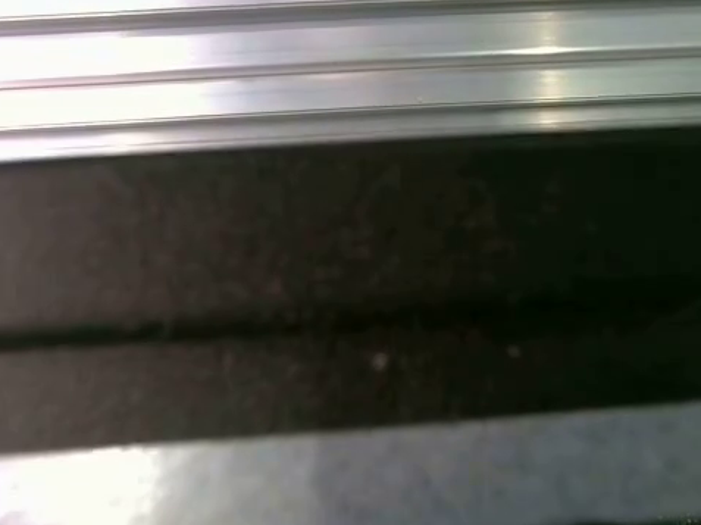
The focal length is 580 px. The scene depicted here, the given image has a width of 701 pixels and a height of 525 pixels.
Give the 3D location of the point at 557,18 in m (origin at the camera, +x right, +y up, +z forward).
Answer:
(0.077, 0.090, 0.207)

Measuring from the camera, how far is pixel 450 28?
0.208 m

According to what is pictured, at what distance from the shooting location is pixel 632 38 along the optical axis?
207 mm

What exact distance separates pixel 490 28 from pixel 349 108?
0.060 meters

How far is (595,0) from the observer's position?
207 millimetres

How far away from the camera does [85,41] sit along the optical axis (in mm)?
210

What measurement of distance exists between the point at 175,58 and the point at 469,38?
4.22 inches

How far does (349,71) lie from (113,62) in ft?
0.279

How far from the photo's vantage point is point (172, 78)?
0.689 ft

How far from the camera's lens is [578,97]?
20.6 cm

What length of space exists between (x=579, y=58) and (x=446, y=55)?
0.050m

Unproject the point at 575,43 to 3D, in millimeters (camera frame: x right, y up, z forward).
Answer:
(83, 81, 207)

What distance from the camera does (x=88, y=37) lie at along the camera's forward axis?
0.210 metres

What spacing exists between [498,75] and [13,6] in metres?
0.178

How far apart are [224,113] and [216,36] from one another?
29 mm

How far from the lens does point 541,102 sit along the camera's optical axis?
20.7 centimetres

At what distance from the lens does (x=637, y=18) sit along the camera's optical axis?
20.7 centimetres

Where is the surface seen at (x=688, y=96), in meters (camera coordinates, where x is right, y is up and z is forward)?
(0.125, 0.061, 0.206)
